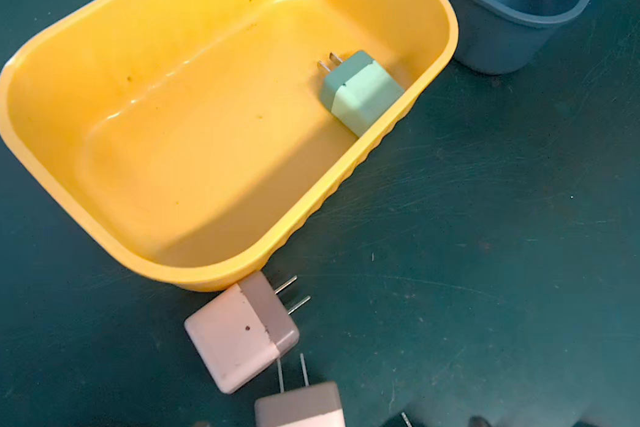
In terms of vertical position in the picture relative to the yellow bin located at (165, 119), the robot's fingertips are further down.
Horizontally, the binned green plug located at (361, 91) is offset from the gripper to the right.
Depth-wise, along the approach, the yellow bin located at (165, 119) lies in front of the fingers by 187 millimetres.
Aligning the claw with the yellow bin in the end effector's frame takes 111 millimetres left and 4 millimetres up.
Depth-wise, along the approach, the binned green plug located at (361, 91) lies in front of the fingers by 195 millimetres.
